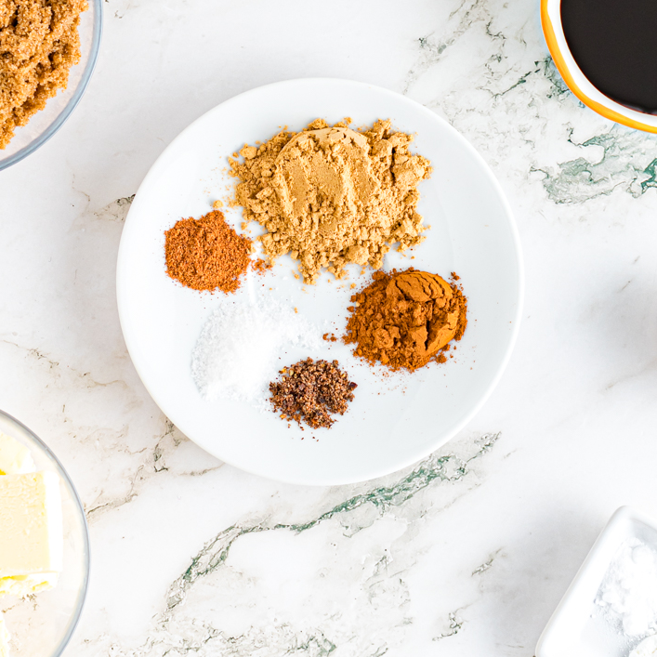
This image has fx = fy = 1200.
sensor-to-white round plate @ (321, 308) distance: 17.3 inches
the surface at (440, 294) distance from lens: 17.0 inches
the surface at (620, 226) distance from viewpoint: 18.0 inches
